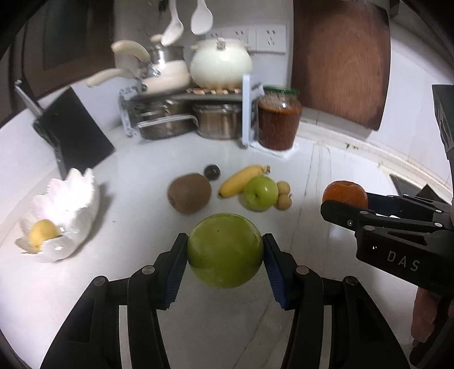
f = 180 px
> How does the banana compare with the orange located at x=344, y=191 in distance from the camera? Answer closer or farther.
farther
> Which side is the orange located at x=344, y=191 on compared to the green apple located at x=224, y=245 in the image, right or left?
right
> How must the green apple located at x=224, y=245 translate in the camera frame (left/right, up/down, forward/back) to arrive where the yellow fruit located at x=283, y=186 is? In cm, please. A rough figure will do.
right by 9, up by 4, forward by 16
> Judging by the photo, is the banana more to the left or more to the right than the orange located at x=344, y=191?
left
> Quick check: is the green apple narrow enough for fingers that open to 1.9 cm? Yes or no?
no
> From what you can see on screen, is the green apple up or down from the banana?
down
